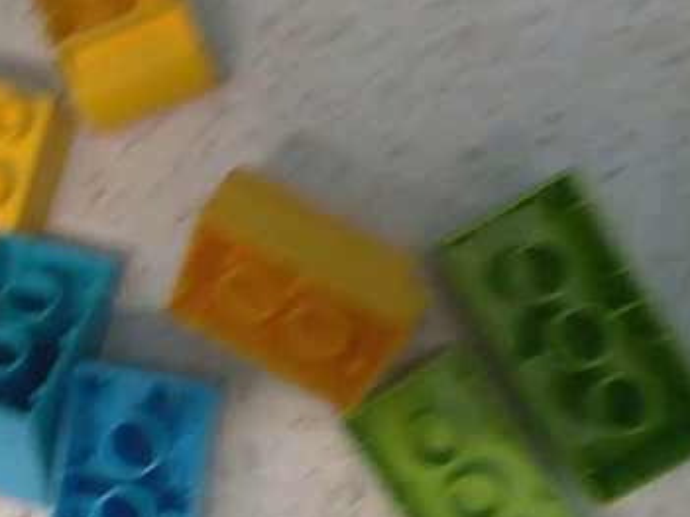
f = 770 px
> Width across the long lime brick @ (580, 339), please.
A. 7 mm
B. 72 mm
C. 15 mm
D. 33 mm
D.
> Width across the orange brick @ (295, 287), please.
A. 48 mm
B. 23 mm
A.
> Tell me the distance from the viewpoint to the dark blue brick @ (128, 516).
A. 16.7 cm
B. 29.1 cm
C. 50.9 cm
A.
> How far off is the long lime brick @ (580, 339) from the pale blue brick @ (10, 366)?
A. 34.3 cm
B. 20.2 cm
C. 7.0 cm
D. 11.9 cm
D.
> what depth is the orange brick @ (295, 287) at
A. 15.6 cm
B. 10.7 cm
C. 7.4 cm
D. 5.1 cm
A.
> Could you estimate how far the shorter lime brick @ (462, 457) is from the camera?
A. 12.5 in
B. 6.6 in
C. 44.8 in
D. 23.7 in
B.
